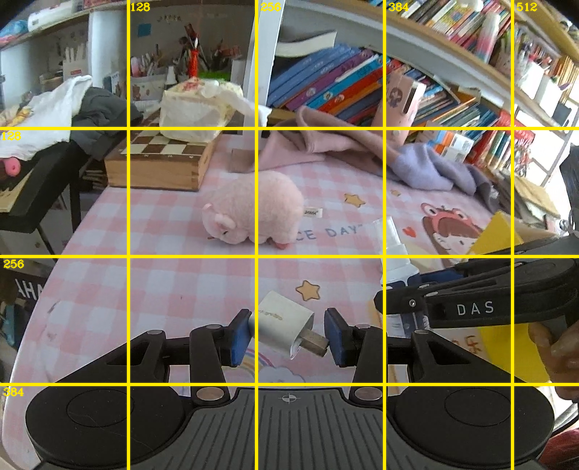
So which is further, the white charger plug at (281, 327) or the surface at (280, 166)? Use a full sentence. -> Checking the white charger plug at (281, 327) against the surface at (280, 166), the farther from the camera turns out to be the surface at (280, 166).
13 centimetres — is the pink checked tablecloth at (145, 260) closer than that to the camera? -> nope
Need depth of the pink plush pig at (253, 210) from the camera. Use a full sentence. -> The camera sees the pink plush pig at (253, 210) at a depth of 26 centimetres.
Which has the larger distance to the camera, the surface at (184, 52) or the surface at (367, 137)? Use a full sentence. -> Of the surface at (184, 52) and the surface at (367, 137), the camera is farther from the surface at (184, 52).
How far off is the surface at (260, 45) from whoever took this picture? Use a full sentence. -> The surface at (260, 45) sits 38 centimetres from the camera.
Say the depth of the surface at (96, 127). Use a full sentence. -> The surface at (96, 127) is at a depth of 37 centimetres.
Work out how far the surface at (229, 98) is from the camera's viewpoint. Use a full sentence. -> The surface at (229, 98) appears at a camera distance of 31 centimetres.
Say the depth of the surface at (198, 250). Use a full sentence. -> The camera sees the surface at (198, 250) at a depth of 28 centimetres.
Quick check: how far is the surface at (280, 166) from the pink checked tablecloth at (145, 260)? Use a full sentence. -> The actual distance between the surface at (280, 166) and the pink checked tablecloth at (145, 260) is close to 27 centimetres.
